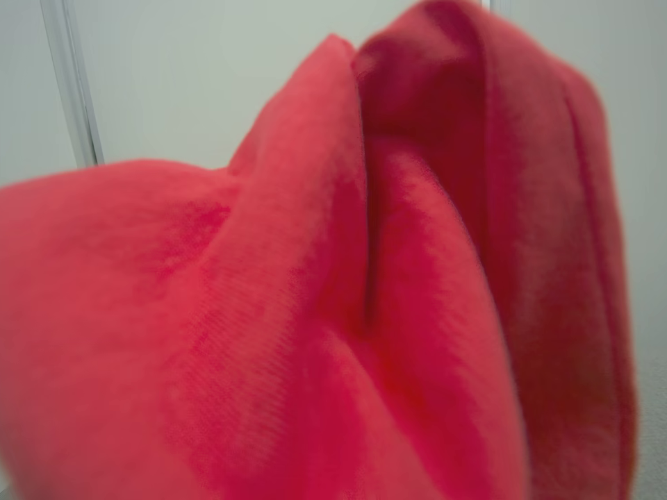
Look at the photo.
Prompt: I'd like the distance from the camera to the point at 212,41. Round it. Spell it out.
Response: Seventy-nine centimetres

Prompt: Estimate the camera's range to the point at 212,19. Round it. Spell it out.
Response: Seventy-seven centimetres

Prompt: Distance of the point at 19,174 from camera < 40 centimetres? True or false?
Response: False

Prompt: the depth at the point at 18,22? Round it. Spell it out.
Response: Sixty-six centimetres

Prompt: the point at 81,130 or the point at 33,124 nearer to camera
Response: The point at 33,124

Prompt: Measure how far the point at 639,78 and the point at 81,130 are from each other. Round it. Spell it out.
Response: One hundred twenty-seven centimetres

